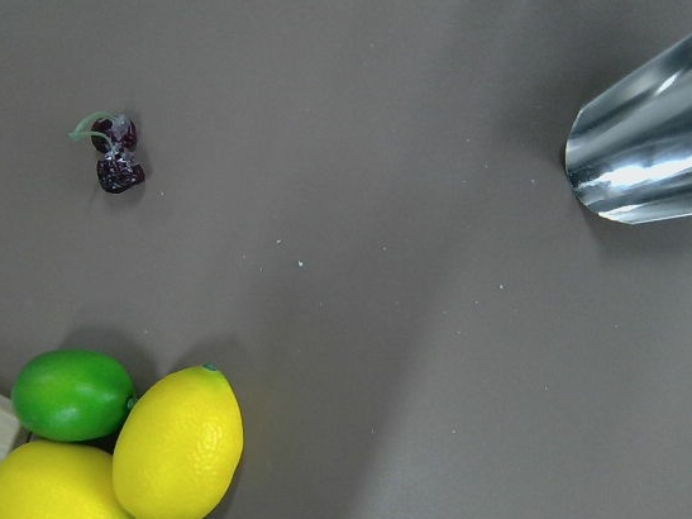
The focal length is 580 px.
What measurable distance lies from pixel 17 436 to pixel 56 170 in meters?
0.17

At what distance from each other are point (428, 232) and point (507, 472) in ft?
0.47

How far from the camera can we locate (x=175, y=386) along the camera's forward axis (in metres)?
0.31

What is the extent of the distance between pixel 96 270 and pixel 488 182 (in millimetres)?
250

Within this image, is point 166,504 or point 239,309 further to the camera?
point 239,309

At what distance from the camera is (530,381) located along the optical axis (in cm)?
32.7

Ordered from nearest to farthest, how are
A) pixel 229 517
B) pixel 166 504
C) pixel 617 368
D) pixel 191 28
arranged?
pixel 166 504, pixel 617 368, pixel 229 517, pixel 191 28

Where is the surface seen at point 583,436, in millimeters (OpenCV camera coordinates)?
(130, 97, 321)

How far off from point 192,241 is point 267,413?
115 millimetres

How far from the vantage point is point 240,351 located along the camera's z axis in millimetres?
354

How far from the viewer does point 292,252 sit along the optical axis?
35.4cm

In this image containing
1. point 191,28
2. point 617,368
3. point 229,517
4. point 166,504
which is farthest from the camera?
point 191,28

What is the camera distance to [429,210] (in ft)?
1.12

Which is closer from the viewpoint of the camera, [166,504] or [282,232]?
[166,504]

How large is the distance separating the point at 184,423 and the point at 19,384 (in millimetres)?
104

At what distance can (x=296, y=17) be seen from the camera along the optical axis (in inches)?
14.32

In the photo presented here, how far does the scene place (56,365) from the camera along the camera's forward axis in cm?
32.7

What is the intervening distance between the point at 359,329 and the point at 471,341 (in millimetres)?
64

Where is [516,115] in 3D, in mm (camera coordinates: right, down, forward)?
(98, -82, 338)

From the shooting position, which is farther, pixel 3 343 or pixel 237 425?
pixel 3 343

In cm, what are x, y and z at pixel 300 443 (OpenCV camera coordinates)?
(-2.7, 10.9, 34.5)

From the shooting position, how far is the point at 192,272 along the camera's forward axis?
1.190 ft

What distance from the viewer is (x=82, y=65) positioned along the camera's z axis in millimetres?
385
